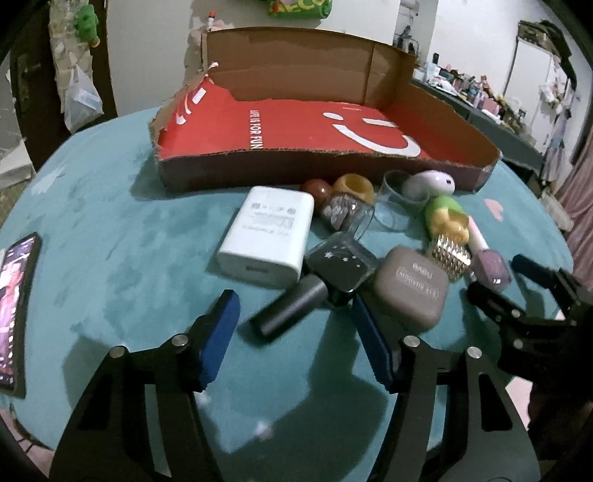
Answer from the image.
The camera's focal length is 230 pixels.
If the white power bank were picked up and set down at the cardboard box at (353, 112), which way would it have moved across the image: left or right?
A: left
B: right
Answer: B: right
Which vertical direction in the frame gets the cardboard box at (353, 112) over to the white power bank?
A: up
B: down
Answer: B: down
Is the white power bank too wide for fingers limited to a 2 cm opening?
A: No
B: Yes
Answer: B: Yes
